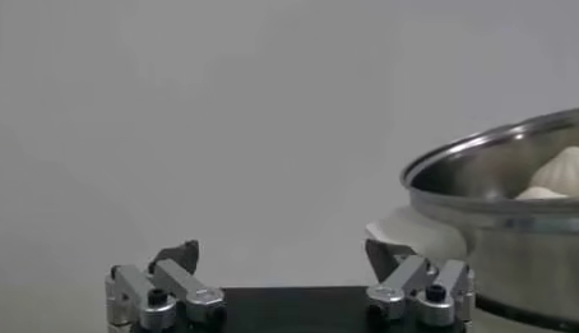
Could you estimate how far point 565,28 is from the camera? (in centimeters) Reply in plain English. The range from the camera to point 565,28 is 63.0cm.
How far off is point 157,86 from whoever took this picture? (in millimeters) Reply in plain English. Relative to the camera, point 157,86 sits at a depth of 610mm.
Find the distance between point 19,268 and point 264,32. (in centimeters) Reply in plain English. Measured in 3D, the distance from point 19,268 to point 264,32 is 53.1cm.
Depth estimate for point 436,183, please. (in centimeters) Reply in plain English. The distance between the lens and point 436,183 is 40.7cm.
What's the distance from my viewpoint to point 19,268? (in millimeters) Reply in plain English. The range from the camera to point 19,268 is 639mm.
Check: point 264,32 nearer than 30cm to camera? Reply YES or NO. NO
